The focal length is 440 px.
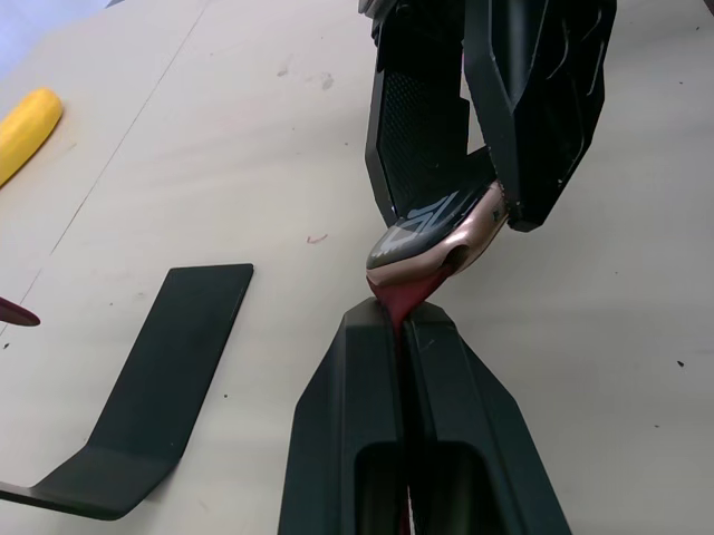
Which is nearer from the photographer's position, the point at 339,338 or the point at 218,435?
the point at 339,338

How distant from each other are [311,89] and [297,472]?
300 millimetres

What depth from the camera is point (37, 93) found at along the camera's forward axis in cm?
45.5

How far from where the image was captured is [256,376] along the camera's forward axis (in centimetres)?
20.8

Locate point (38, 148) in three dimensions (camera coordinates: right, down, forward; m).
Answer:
(-0.335, -0.127, 0.466)

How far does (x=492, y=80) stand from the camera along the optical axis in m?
0.079

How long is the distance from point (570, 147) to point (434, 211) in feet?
0.090

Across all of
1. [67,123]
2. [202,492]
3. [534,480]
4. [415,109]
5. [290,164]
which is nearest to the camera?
[534,480]

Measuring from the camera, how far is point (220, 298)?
0.241 metres

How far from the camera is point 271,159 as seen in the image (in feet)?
0.952

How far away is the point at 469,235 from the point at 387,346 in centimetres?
2.5

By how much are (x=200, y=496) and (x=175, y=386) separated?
5.7 cm

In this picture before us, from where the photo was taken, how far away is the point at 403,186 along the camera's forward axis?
0.407ft

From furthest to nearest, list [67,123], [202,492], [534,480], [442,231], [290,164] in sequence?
[67,123], [290,164], [202,492], [442,231], [534,480]

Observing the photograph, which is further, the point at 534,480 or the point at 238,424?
the point at 238,424

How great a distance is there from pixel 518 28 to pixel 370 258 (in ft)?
0.160

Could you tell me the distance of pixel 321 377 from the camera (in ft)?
0.232

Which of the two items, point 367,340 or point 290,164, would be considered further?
point 290,164

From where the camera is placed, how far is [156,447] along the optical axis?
0.669 feet

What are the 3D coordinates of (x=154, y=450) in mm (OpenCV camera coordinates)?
(-92, 85, 204)

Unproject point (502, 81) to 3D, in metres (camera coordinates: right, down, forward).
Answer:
(0.027, -0.033, 0.078)

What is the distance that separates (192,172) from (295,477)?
11.80 inches

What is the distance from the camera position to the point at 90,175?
38.2 centimetres
